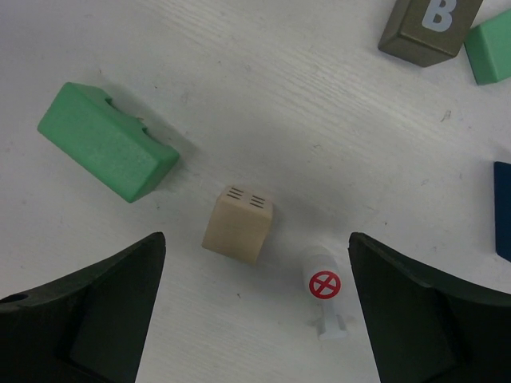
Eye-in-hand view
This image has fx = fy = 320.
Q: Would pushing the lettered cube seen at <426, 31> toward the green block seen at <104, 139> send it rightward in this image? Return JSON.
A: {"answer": "no"}
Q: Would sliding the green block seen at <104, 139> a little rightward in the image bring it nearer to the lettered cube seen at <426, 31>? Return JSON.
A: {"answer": "yes"}
